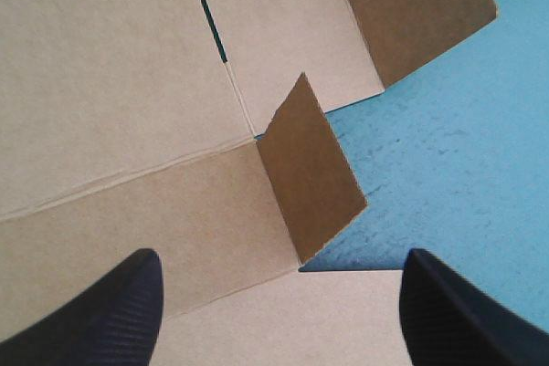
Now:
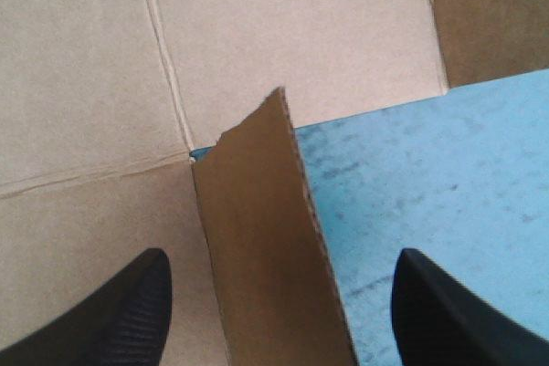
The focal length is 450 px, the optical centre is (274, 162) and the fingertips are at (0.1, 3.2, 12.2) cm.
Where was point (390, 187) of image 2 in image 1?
[363, 144]
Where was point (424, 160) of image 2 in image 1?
[379, 128]
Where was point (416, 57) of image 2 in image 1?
[364, 76]
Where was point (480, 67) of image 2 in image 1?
[395, 72]
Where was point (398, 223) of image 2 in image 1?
[371, 162]
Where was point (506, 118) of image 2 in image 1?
[419, 101]
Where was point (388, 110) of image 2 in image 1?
[355, 104]
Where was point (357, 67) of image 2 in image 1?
[335, 85]
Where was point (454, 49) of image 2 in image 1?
[383, 68]
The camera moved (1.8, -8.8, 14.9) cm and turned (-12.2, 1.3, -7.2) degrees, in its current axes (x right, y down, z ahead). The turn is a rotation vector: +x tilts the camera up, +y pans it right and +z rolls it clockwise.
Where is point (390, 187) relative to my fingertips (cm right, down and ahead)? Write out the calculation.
In image 1: (363, 144)
Lens distortion: small
Without the rotation = (363, 144) rotated by (12.2, -1.3, 7.2) degrees = (363, 57)
Disparity in y = 57 - 187 = -130 px
Pixels from centre = 57 - 162 = -105 px
Depth = (focal length * move down - pixels from centre * move ahead) / disparity = (450 * (-8.8) - (-105) * 14.9) / (-130) = (-3960 - (-1564.5)) / (-130) = -2395.5 / (-130) = 18.4 cm
Right of the camera = (x - centre x) * depth / focal length = (390 - 274) * 18.4 / 450 = 4.7 cm
Down from the camera = (y - centre y) * depth / focal length = (187 - 162) * 18.4 / 450 = 1.0 cm
Offset = (right, down, depth) - fingertips = (4.7, 1.0, 18.4) - (0.1, 3.2, 12.2) = (4.6, -2.2, 6.2) cm
Between the fingers? no
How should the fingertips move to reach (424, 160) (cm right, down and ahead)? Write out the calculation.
In image 1: (379, 128)
Lens distortion: small
Without the rotation = (379, 128) rotated by (12.2, -1.3, 7.2) degrees = (382, 43)
Disparity in y = 43 - 160 = -117 px
Pixels from centre = 43 - 162 = -119 px
Depth = (focal length * move down - pixels from centre * move ahead) / disparity = (450 * (-8.8) - (-119) * 14.9) / (-117) = (-3960 - (-1773.1)) / (-117) = -2186.9 / (-117) = 18.7 cm
Right of the camera = (x - centre x) * depth / focal length = (424 - 274) * 18.7 / 450 = 6.2 cm
Down from the camera = (y - centre y) * depth / focal length = (160 - 162) * 18.7 / 450 = -0.1 cm
Offset = (right, down, depth) - fingertips = (6.2, -0.1, 18.7) - (0.1, 3.2, 12.2) = (6.1, -3.3, 6.5) cm
Between the fingers? no
